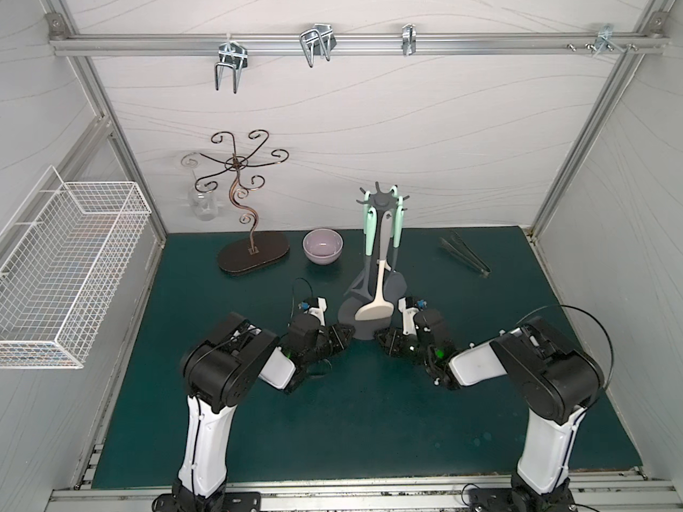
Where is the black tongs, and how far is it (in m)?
(452, 243), 1.221 m
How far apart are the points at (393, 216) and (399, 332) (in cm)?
29.3
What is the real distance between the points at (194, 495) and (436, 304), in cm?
60.1
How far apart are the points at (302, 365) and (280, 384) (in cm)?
8.8
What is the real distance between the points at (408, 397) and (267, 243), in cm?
58.0
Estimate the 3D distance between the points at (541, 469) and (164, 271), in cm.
102.1
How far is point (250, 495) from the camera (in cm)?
76.6
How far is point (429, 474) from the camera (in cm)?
80.0
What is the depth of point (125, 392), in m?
0.912
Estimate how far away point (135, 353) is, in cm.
97.1
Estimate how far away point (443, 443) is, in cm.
84.2
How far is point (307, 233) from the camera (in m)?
1.140
